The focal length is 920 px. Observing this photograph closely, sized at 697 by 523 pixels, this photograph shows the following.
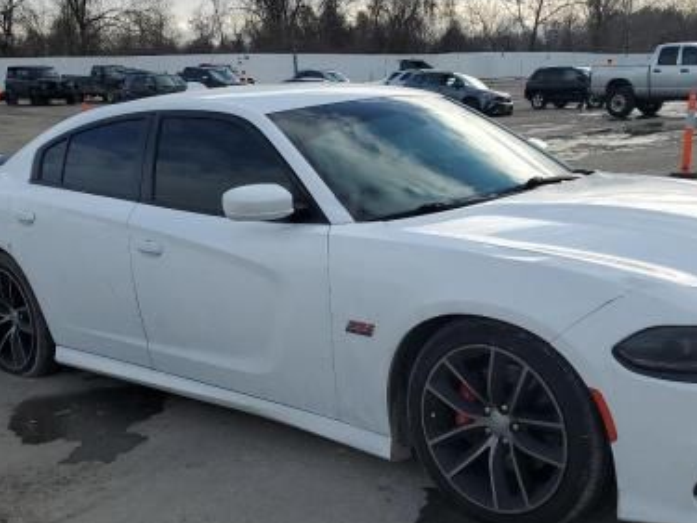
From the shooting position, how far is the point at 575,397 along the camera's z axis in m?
2.79

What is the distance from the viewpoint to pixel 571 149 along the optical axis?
17.7 metres

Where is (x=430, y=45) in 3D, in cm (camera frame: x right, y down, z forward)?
(645, -1682, 7291)

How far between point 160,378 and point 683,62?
23.3 metres

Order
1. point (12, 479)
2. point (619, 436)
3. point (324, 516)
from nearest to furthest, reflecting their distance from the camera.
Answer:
point (619, 436) < point (324, 516) < point (12, 479)

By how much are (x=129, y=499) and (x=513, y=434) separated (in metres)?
1.57

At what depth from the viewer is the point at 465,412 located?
3.11 metres

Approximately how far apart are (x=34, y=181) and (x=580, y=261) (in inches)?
127

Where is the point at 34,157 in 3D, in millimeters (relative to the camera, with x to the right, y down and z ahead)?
(-1685, -555, 5129)

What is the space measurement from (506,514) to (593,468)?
39 cm

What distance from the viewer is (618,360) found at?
269cm

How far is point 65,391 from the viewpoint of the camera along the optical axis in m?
4.96

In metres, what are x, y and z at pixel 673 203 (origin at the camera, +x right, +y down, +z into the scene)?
(1.24, -0.22, 3.46)

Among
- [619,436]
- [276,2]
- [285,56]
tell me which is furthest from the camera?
[276,2]

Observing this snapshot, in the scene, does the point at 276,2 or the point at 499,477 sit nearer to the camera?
the point at 499,477

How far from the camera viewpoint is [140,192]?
4.35m

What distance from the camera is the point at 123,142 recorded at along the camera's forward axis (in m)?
4.57

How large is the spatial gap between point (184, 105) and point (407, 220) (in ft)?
4.68

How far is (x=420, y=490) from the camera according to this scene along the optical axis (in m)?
3.47

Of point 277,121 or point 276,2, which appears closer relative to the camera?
point 277,121

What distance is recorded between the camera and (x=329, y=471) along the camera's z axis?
369 centimetres

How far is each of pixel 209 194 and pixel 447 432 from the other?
5.11ft

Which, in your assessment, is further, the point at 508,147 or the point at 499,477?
the point at 508,147
